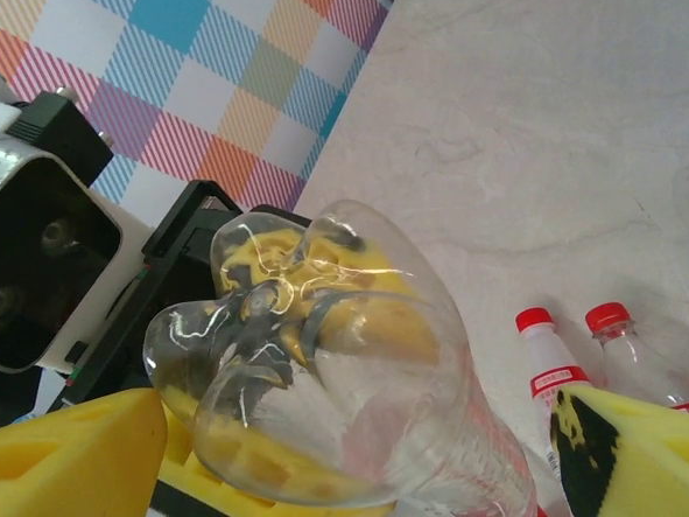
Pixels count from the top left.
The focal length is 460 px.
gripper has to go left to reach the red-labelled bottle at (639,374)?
No
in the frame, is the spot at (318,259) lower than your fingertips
No.
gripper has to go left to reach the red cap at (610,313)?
No
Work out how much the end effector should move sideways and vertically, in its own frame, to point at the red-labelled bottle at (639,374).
To center the red-labelled bottle at (639,374) on the tool axis, the gripper moves 21.3 cm right and 16.7 cm down.
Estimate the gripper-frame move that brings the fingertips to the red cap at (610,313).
The hand-frame displacement from the fingertips to the red cap at (610,313) is 19.6 cm right, 13.2 cm down and 21.9 cm forward.
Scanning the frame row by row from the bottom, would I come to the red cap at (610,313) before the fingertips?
No.
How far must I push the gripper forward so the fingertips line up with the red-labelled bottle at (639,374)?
The forward offset of the red-labelled bottle at (639,374) from the gripper's fingertips along the approach axis is 19.2 cm.
